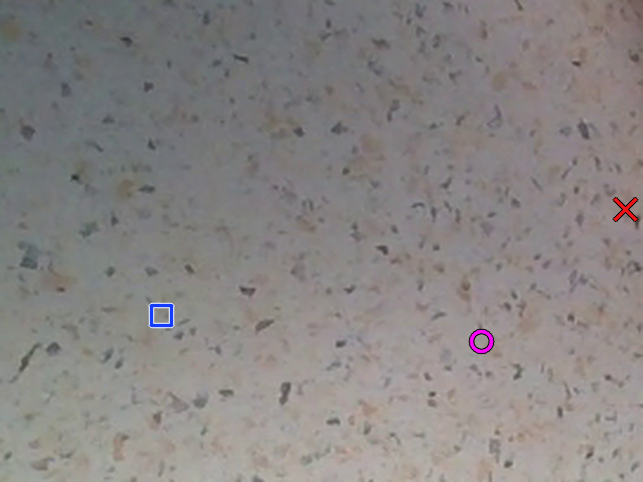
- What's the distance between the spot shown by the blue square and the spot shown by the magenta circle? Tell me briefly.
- About 7.3 cm, straight-line.
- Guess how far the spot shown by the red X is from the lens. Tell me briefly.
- Estimated at 22.4 cm.
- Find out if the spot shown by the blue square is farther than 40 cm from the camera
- No
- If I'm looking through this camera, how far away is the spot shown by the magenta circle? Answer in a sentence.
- The spot shown by the magenta circle sits about 20.4 cm away.
